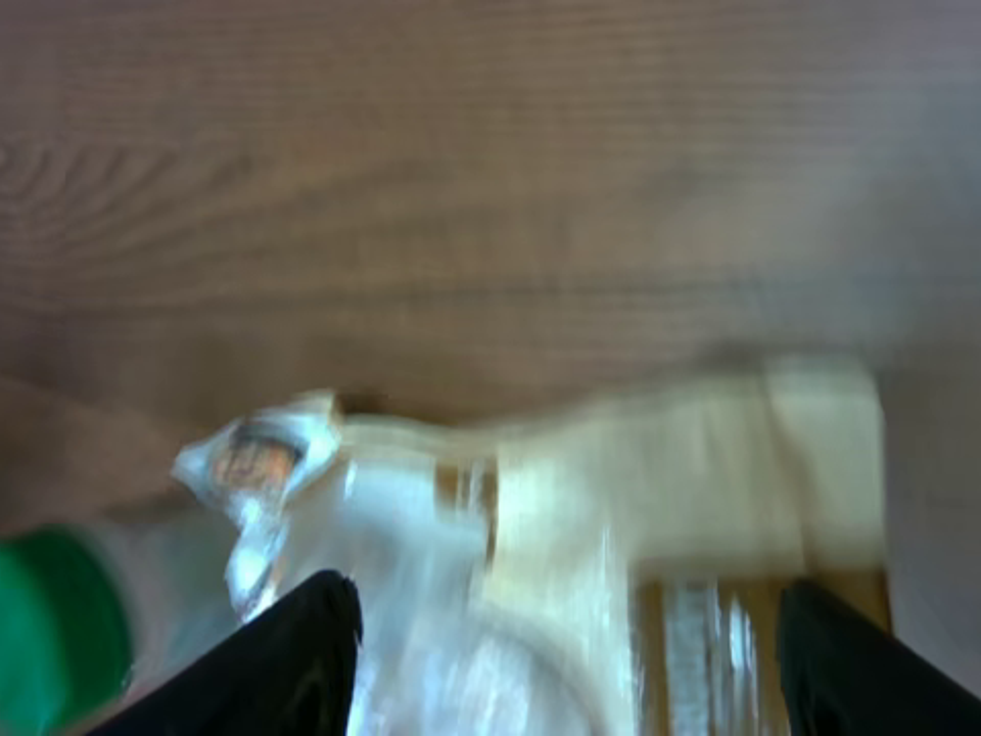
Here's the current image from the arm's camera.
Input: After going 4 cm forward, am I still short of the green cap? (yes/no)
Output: yes
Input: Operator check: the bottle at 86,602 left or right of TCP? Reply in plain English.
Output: With respect to the fingers, the bottle at 86,602 is located on the left.
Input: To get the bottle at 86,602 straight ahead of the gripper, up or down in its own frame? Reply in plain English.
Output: To aim directly at the bottle at 86,602, the end effector must shift, in its own frame, down.
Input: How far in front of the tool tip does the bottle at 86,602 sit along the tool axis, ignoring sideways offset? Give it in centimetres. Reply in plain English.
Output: Projected onto the approach axis, the distance from the fingertips to the bottle at 86,602 comes to 9.0 cm.
